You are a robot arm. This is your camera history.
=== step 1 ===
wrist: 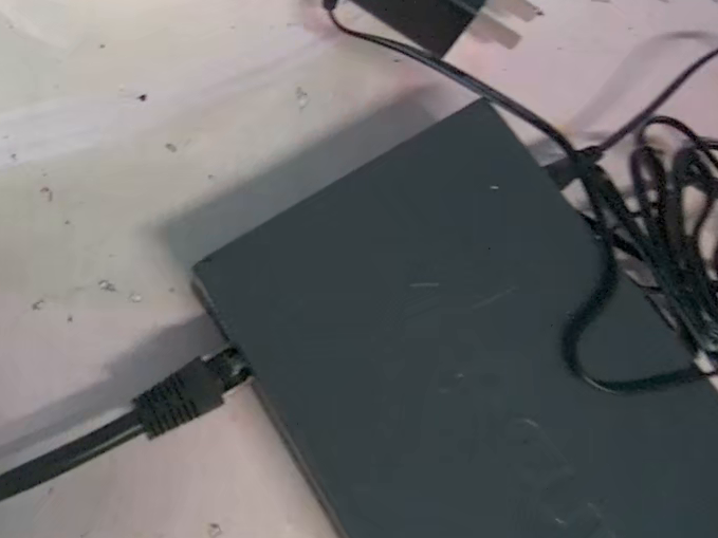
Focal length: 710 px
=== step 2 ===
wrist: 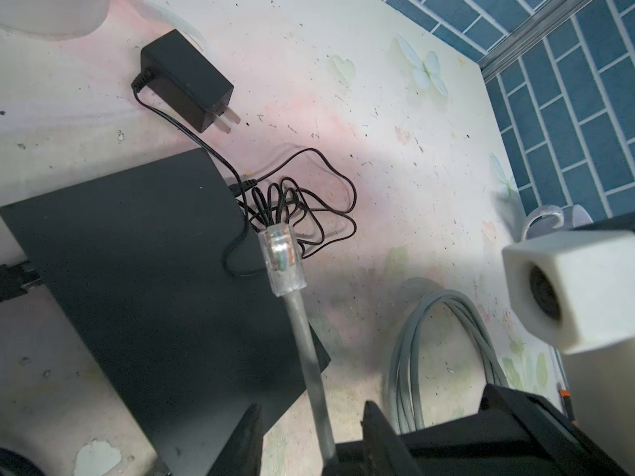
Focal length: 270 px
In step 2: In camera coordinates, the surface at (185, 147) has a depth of 20 centimetres.
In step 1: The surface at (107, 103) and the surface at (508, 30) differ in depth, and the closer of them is the surface at (107, 103).
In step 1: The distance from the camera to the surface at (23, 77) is 21 centimetres.
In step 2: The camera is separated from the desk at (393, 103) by 37 centimetres.
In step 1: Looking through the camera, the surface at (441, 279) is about 21 centimetres away.
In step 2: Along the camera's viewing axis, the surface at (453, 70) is 51 centimetres out.
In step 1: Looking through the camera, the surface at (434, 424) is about 20 centimetres away.
